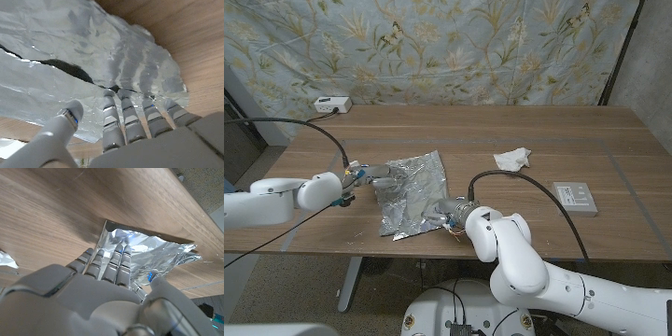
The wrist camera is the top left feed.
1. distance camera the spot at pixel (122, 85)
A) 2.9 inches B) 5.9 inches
B
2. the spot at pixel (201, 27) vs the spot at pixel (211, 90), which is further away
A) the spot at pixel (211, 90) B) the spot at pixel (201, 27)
A
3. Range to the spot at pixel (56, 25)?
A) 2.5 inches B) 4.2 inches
B
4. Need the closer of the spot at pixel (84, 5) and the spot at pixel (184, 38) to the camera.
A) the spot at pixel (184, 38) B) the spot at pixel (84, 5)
B
